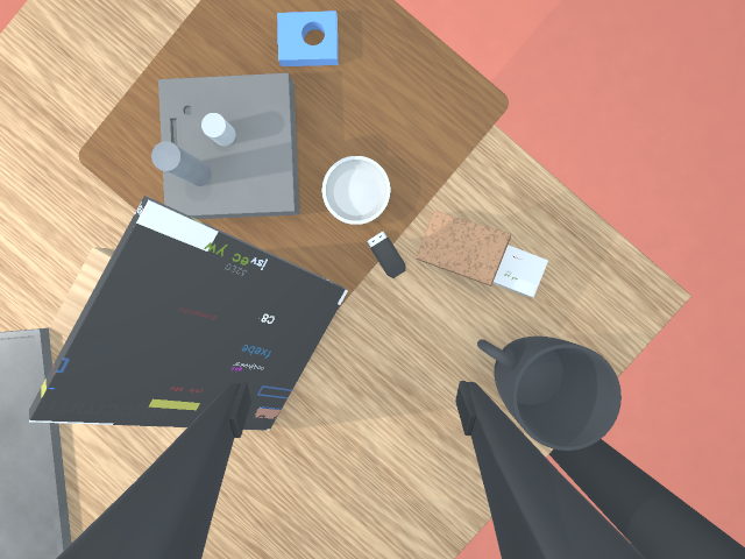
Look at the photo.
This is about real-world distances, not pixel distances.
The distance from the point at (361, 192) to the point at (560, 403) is 0.30 meters.
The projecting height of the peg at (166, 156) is 0.06 meters.
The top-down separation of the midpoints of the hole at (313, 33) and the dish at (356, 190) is 0.17 meters.
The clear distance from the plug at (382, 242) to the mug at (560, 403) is 0.10 meters.
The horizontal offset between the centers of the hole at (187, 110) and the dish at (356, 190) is 0.19 meters.
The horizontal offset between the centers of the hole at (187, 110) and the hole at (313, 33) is 0.15 meters.
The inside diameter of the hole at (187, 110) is 0.01 meters.
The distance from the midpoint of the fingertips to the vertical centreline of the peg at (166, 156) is 0.22 meters.
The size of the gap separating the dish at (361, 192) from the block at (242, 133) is 0.03 meters.
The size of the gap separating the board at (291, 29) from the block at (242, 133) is 0.02 meters.
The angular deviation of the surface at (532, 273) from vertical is 90 degrees.
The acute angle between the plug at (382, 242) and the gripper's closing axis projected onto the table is 57 degrees.
